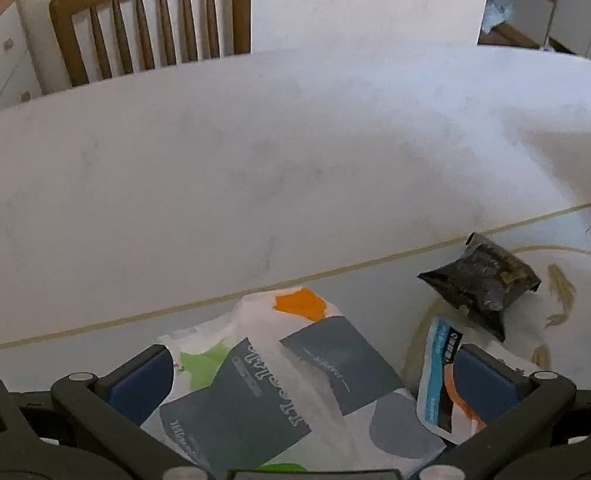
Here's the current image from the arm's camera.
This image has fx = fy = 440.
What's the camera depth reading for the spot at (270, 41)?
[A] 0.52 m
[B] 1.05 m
[B] 1.05 m

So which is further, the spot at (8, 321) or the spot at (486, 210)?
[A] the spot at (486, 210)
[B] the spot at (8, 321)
[A] the spot at (486, 210)

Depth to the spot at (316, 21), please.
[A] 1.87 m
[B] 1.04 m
[B] 1.04 m

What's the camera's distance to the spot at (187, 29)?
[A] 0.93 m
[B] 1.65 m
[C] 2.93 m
[A] 0.93 m

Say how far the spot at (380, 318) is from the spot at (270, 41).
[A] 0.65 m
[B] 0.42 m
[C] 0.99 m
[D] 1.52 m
[C] 0.99 m

